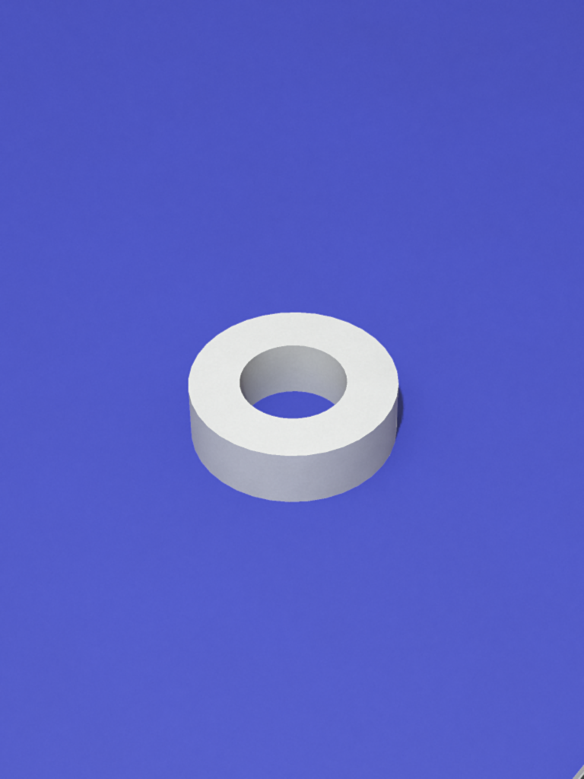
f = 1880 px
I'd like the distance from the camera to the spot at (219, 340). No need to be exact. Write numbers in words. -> five hundred sixty-nine millimetres
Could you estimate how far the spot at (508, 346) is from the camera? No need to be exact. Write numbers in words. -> five hundred ninety-four millimetres
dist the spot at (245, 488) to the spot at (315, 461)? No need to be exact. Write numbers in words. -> twenty-five millimetres
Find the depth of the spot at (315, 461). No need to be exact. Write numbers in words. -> five hundred thirty-six millimetres
